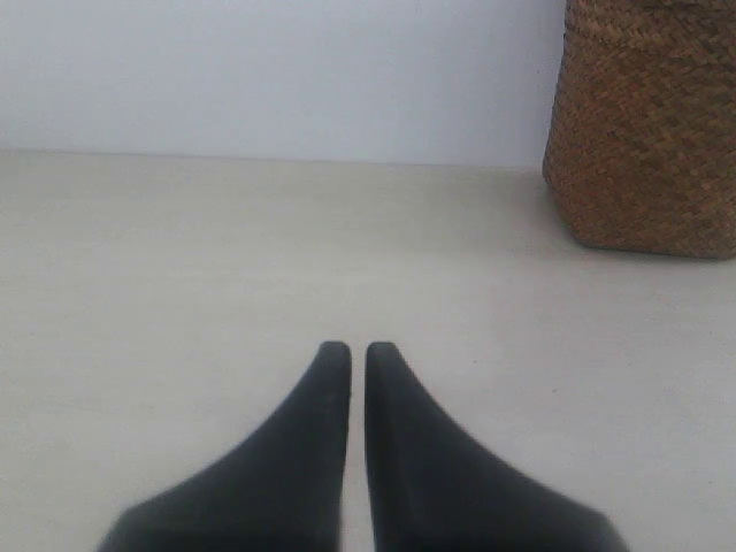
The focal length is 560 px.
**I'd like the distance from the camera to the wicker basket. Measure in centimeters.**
45.3cm.

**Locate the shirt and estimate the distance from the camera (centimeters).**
No shirt in view, so I can't say.

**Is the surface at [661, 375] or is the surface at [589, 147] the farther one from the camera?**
The surface at [589, 147].

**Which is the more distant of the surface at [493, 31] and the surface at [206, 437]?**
The surface at [493, 31].

